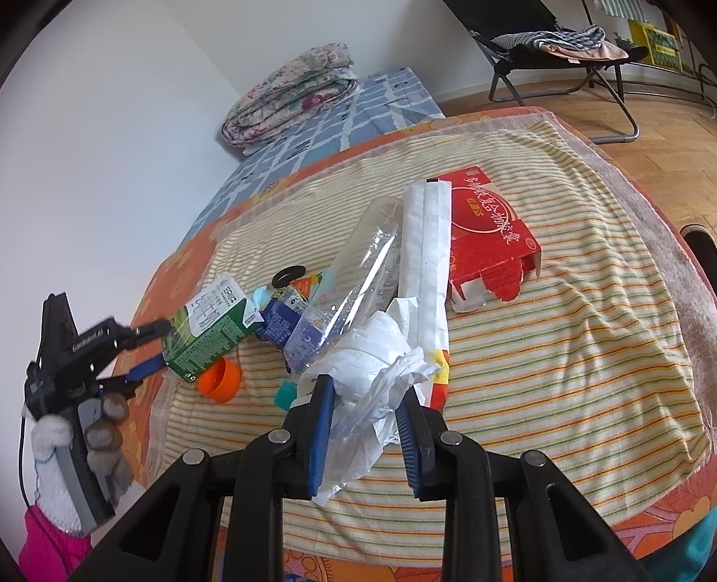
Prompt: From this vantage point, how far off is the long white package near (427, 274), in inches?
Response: 7.4 inches

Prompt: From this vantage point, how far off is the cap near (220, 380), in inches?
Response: 10.3 inches

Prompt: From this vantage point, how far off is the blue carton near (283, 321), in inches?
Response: 9.8 inches

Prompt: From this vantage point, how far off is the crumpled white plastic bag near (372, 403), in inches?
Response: 4.3 inches

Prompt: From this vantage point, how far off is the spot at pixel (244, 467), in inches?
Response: 2.3 inches

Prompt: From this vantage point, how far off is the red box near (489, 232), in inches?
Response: 7.9 inches

